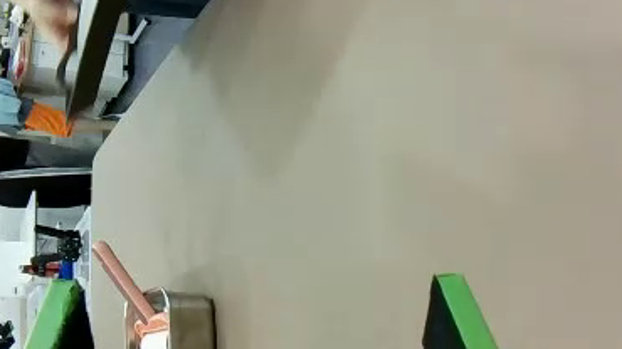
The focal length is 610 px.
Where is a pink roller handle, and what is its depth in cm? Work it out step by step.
Position in the image: (101, 249)
Endpoints: (95, 241), (150, 318)
Size in the image = sqrt((150 - 95)^2 + (318 - 241)^2) = 95 px
Actual size ≈ 10.9 cm
Depth = focal length * actual size / size in the image = 610 * 10.9 / 95 = 70.0 cm
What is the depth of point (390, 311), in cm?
38.4
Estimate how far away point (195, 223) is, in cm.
70.6
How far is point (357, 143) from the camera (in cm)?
43.9
